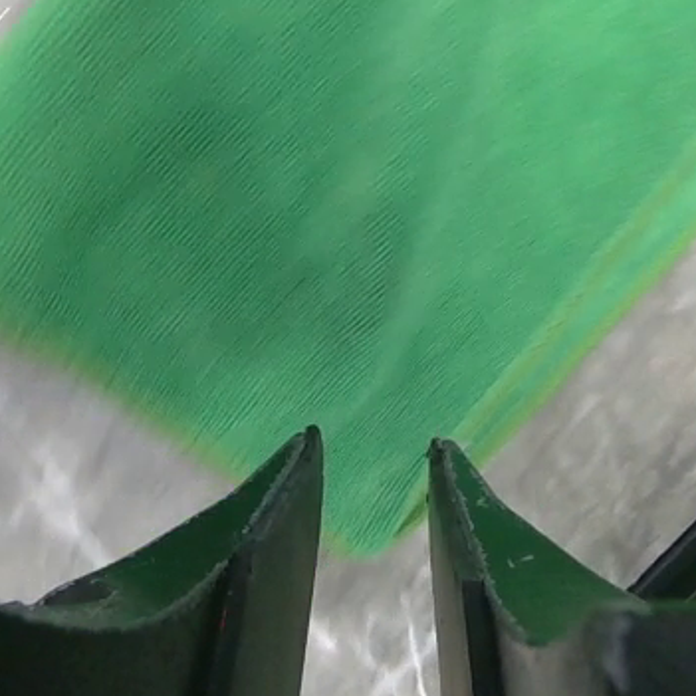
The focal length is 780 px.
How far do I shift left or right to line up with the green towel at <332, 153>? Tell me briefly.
For the green towel at <332, 153>: 1.1 cm to the left.
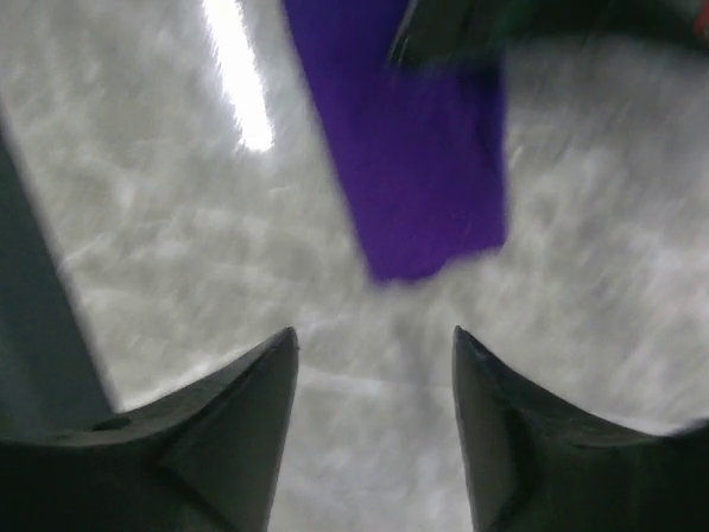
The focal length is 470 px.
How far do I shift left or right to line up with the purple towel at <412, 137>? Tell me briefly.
For the purple towel at <412, 137>: 1.6 cm to the right.
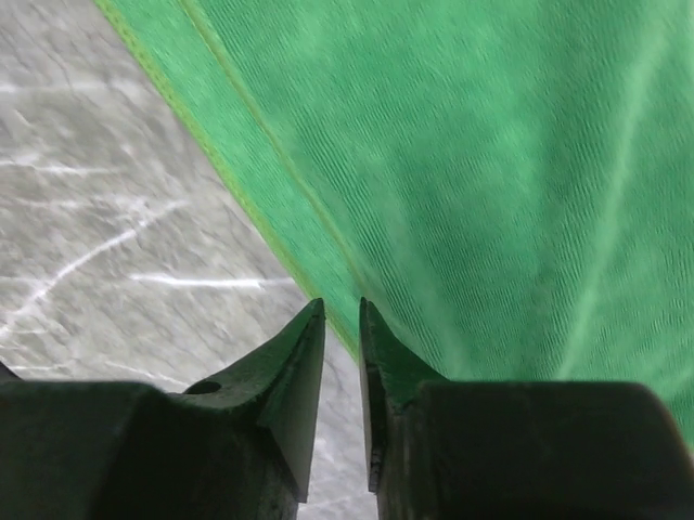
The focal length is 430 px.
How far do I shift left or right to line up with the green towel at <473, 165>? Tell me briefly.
For the green towel at <473, 165>: 4.6 cm to the right.
